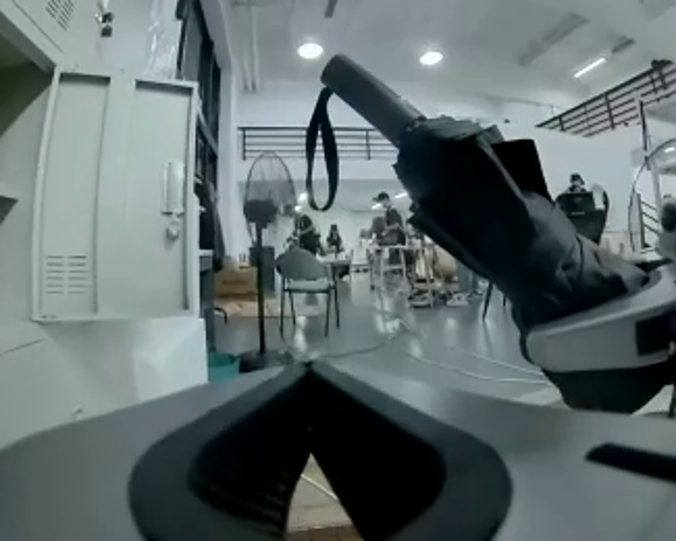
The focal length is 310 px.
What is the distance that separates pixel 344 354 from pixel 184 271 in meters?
1.961

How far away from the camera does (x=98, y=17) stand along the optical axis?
38.8 centimetres

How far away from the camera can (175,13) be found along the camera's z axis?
186.1cm

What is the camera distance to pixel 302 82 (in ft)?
20.263

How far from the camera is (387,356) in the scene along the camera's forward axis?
2260 mm

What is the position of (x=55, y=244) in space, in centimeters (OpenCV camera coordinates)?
(-43.2, -1.9, 37.4)

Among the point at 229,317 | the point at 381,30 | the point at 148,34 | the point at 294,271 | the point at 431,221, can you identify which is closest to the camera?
the point at 431,221

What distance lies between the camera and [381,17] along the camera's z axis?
4230 millimetres

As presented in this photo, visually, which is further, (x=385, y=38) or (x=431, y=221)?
(x=385, y=38)

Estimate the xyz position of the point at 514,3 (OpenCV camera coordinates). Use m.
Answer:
(3.069, -4.114, 3.642)

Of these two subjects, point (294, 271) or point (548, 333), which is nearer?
point (548, 333)

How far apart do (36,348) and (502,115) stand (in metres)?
7.358

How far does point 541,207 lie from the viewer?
165 mm

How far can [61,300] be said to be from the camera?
0.382m

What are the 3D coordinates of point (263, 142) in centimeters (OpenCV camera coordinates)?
(-157.6, -269.4, 612.4)

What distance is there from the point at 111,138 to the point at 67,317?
0.962 feet

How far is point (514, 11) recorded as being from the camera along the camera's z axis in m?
3.802

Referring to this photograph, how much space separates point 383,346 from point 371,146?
15.909 feet

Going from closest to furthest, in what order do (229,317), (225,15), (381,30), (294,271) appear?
(294,271) → (229,317) → (225,15) → (381,30)

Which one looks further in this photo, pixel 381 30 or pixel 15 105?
pixel 381 30

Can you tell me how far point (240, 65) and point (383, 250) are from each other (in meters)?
4.888

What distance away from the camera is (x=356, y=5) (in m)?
4.075

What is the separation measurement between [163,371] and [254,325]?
7.702 ft
